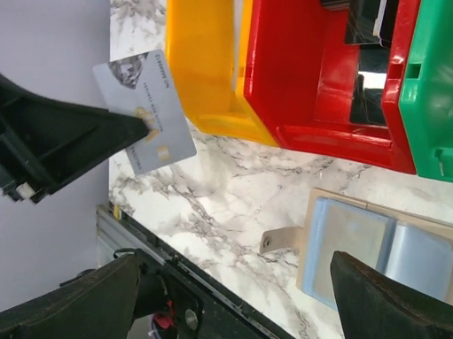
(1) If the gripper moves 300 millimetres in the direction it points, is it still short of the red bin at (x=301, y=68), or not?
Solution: No.
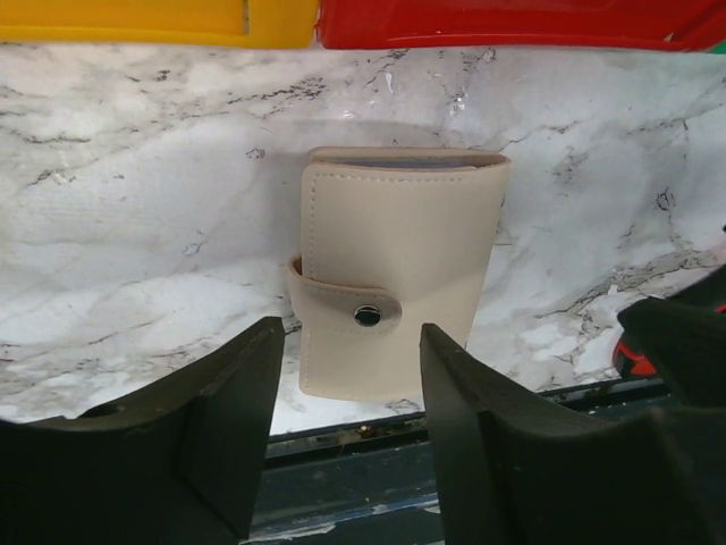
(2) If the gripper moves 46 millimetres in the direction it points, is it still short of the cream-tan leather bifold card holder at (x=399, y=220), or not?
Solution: No.
